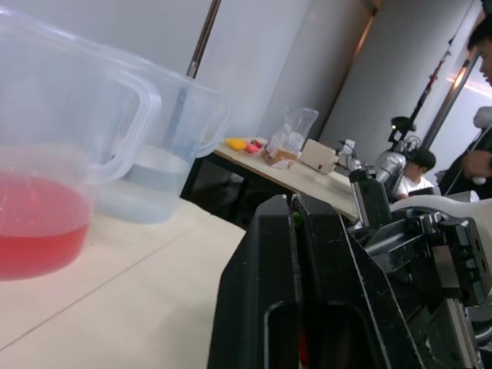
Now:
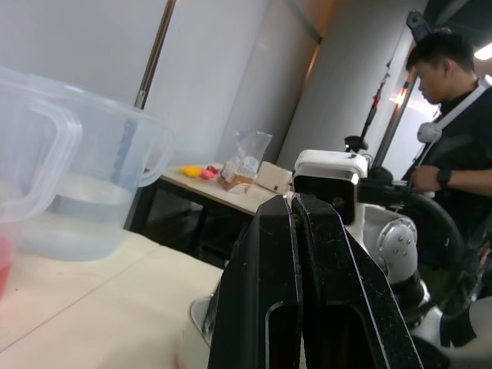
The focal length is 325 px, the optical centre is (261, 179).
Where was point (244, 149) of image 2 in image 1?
[290, 125]
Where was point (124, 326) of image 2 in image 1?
[184, 286]
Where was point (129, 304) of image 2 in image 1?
[187, 267]
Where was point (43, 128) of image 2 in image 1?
[125, 99]
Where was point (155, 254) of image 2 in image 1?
[206, 223]
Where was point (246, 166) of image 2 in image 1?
[291, 142]
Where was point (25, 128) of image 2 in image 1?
[111, 98]
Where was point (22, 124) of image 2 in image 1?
[108, 95]
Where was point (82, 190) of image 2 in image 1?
[146, 157]
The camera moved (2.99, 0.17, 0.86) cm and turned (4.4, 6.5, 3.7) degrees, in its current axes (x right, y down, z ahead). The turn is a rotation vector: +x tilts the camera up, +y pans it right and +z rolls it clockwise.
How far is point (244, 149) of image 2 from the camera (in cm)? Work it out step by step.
In image 1: (290, 125)
Lens distortion: small
Corrected for the turn = (290, 125) rotated by (-4.4, -6.5, -3.7) degrees = (250, 150)
Parallax in x = 250 − 244 = 6 px, too small to triangulate
Depth ≈ 149.9 cm
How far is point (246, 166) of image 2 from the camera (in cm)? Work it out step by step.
In image 1: (291, 142)
Lens distortion: small
Corrected for the turn = (291, 142) rotated by (-4.4, -6.5, -3.7) degrees = (252, 167)
Parallax in x = 252 − 246 = 6 px, too small to triangulate
Depth ≈ 153.2 cm
